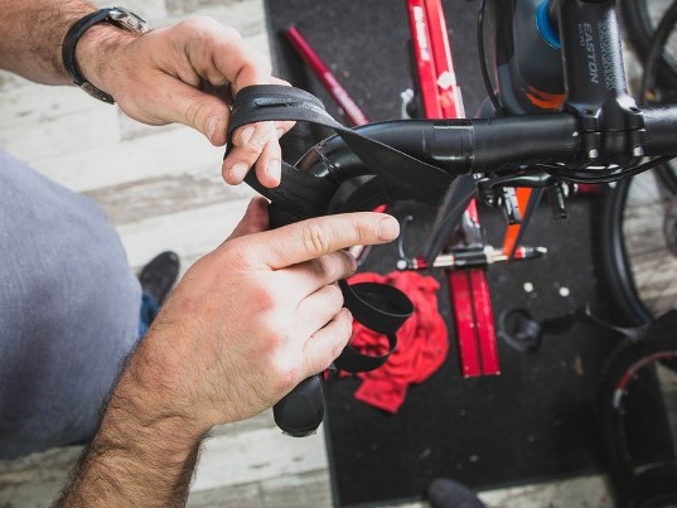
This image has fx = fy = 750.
Input: Would you say the red cloth at 410,342 or the bicycle cable at 480,46 is farther from the camera? Reply in plain English.
Output: The red cloth is farther.
